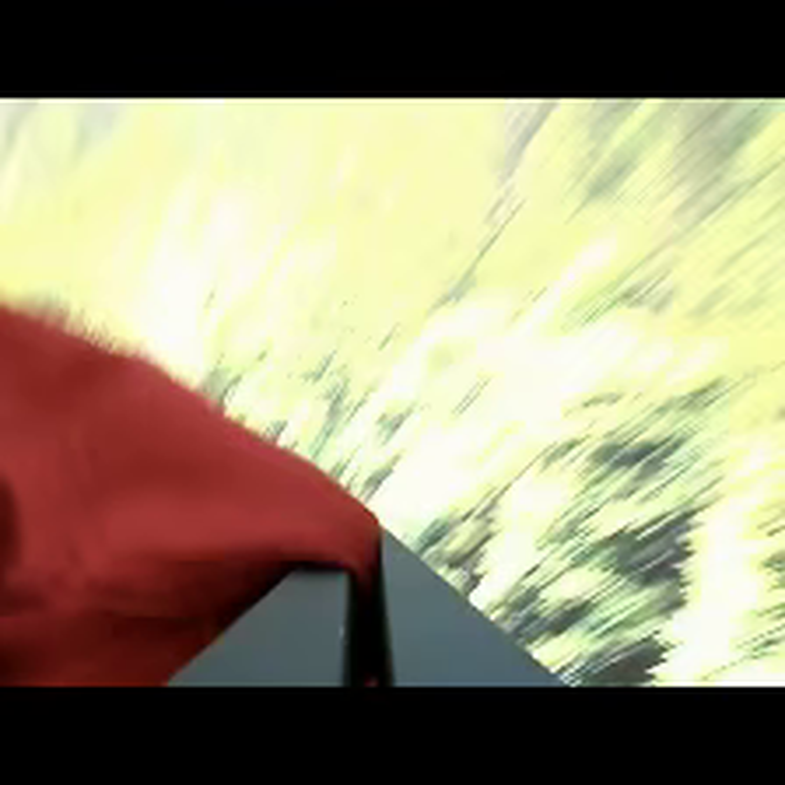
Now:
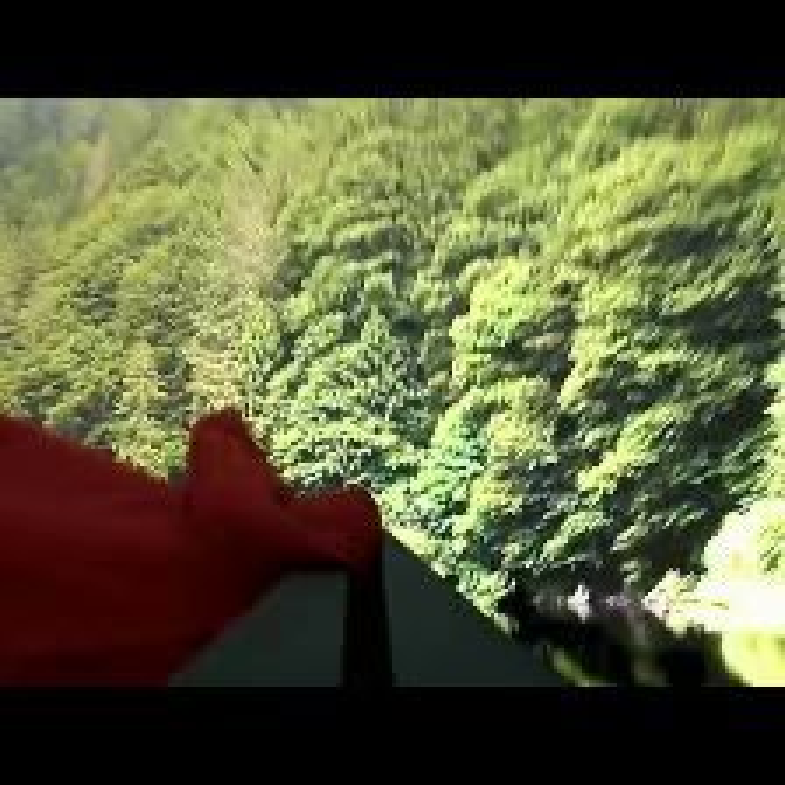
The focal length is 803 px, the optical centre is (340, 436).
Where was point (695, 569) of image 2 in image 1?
out of view
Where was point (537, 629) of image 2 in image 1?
out of view
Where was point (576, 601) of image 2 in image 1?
out of view
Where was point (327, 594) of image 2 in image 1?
on the gripper
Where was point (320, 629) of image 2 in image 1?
on the gripper
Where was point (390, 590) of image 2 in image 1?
on the gripper
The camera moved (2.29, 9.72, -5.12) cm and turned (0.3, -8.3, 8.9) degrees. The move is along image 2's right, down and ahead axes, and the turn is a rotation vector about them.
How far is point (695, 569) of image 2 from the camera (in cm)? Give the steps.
Match in image 1: out of view, so can't triangulate
Depth ≈ 40.0 cm
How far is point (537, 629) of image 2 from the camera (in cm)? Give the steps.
Match in image 1: out of view, so can't triangulate
Depth ≈ 41.0 cm
